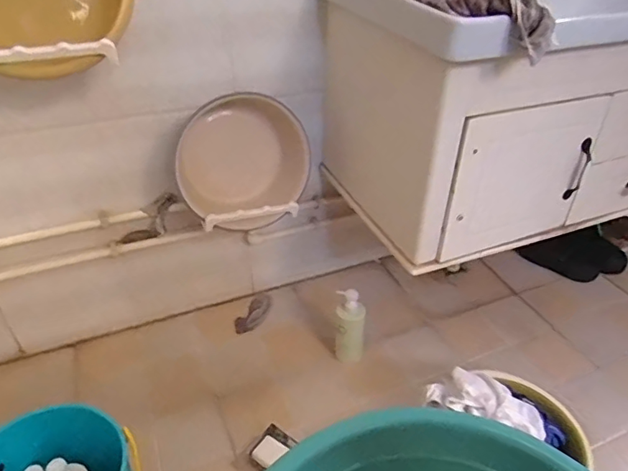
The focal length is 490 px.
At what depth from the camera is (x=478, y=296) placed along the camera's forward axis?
150.5 centimetres

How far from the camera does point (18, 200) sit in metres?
1.04

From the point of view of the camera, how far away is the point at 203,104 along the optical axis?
1.06 metres

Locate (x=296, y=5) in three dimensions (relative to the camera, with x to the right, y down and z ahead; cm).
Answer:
(-3.7, -48.4, 104.9)

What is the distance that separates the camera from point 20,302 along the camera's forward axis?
1184mm

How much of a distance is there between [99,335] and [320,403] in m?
0.63

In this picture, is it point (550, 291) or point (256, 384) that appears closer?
point (256, 384)

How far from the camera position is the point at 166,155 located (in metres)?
1.10

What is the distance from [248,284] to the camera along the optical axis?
142.3cm

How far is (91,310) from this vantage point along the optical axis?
129.7 centimetres

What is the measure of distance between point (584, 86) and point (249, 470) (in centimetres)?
99.0

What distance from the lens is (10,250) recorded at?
1.08 meters

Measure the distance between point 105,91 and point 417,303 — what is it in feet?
3.28

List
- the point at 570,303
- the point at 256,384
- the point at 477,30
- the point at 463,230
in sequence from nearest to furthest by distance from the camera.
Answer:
the point at 477,30
the point at 463,230
the point at 256,384
the point at 570,303

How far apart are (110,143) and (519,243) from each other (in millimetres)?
905

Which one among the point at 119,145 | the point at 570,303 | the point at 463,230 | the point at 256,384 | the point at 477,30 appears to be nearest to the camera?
the point at 477,30

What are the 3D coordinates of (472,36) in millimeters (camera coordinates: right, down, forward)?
(228, -284, 705)

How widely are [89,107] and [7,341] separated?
0.65m

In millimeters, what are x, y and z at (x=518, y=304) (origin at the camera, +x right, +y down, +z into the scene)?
(599, 201, 1428)

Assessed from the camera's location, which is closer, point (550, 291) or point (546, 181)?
point (546, 181)

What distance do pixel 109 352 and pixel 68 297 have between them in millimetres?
187

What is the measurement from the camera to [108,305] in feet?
4.29

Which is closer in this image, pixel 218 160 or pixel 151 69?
pixel 151 69
